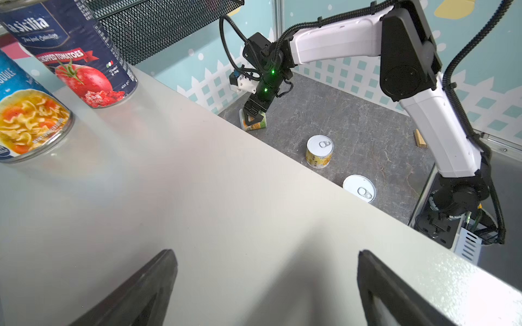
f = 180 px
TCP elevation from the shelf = 3.3 centimetres.
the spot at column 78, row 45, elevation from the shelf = 6.8 centimetres.
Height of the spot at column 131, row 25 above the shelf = 3.1 centimetres.
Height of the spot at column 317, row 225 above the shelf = 0.0 centimetres.
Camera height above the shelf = 13.8 centimetres.
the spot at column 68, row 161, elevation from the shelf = 0.0 centimetres.
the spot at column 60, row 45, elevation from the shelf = 7.3 centimetres.
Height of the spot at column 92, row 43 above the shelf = 6.4 centimetres.
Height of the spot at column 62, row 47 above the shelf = 7.1 centimetres.
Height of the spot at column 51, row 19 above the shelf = 9.2 centimetres.
